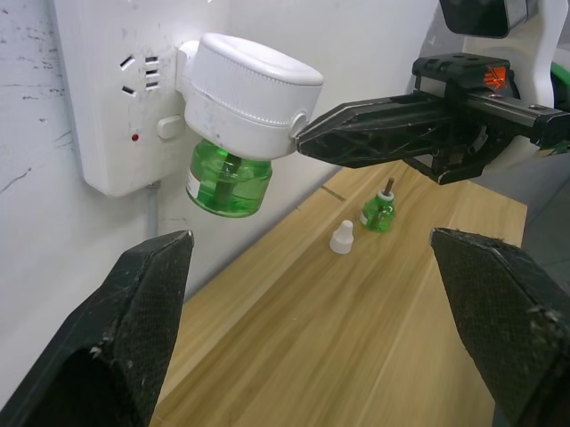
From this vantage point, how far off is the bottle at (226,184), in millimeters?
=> Its depth is about 174 millimeters.
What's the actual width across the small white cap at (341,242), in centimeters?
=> 2.6 centimeters wide.
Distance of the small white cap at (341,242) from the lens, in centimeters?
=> The camera is 43.1 centimeters from the small white cap at (341,242).
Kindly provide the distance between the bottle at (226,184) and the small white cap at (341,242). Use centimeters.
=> About 28.0 centimeters, straight-line.
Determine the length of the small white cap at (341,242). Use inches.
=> Looks like 1.8 inches.
